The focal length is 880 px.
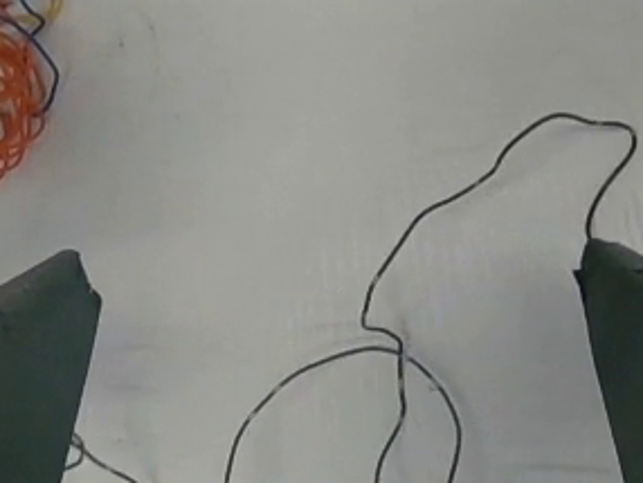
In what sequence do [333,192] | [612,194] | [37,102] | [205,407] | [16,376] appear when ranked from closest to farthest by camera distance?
[16,376], [612,194], [333,192], [205,407], [37,102]

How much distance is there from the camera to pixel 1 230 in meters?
0.392

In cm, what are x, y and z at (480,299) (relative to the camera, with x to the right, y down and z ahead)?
(5.2, 1.9, 28.8)

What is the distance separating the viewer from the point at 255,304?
329 mm

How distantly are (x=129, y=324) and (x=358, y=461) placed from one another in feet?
0.361

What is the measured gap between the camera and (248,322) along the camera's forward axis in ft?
1.080

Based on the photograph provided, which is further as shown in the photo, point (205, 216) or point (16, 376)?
point (205, 216)

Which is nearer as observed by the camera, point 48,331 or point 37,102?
point 48,331

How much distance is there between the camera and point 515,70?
28.5 centimetres

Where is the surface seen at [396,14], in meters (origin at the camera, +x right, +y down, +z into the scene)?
(0.027, -0.081, 0.306)

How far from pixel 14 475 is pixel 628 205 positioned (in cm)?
20.5

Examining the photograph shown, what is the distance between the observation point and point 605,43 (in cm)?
27.1

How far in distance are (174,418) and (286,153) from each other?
0.110m

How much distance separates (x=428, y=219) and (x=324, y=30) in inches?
3.21

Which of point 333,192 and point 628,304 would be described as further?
point 333,192

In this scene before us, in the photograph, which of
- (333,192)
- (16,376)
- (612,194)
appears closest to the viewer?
(16,376)

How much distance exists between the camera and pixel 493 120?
0.944ft

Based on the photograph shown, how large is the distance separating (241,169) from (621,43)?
14.5cm

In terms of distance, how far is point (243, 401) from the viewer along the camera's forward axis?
1.079 feet

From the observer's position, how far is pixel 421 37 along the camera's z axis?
0.301 m

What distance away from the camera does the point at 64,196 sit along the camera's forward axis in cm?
37.5

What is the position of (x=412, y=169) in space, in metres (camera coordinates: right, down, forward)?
(0.031, -0.025, 0.301)

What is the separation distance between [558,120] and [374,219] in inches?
2.82
